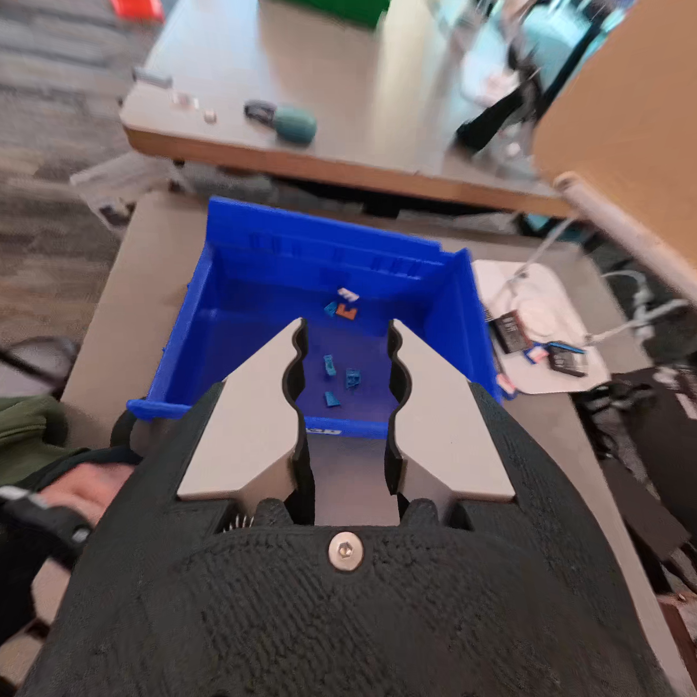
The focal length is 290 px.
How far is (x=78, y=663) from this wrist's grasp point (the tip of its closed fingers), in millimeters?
132

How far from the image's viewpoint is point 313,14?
63.0 centimetres

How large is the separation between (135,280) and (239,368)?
33.6 centimetres

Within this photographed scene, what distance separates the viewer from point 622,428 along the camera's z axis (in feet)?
1.368

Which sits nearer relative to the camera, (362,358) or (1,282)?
(362,358)

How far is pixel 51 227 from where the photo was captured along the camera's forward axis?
3.707ft

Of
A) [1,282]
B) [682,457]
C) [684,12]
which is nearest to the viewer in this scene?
[684,12]

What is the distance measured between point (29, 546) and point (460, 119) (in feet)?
2.432

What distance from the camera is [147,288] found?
0.343 m

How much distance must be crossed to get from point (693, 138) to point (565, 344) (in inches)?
9.31

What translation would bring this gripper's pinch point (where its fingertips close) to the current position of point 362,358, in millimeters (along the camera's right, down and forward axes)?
(17, 26, 202)

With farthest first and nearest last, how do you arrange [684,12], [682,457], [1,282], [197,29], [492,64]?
1. [1,282]
2. [492,64]
3. [197,29]
4. [682,457]
5. [684,12]

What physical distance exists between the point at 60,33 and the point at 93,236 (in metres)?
1.744

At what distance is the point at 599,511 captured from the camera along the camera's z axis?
326mm

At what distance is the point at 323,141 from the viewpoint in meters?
0.414

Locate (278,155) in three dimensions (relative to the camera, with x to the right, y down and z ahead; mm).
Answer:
(-92, -255, 387)

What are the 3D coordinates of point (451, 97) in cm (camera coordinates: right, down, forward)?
(20.1, -49.2, 57.4)

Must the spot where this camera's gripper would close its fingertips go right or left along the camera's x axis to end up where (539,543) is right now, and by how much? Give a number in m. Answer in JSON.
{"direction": "right", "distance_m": 0.036}

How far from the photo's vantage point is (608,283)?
168.2 centimetres

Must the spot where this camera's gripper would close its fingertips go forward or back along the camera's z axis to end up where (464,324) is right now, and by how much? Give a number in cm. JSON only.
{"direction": "forward", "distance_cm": 16.1}

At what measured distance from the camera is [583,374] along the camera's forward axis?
0.399 m

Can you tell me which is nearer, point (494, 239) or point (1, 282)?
point (494, 239)

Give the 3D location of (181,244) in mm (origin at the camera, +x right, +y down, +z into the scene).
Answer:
(-218, -136, 381)

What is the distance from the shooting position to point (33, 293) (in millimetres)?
1001

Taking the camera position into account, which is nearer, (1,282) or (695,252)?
(695,252)

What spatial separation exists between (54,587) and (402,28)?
42.55 inches

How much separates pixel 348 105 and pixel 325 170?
167 millimetres
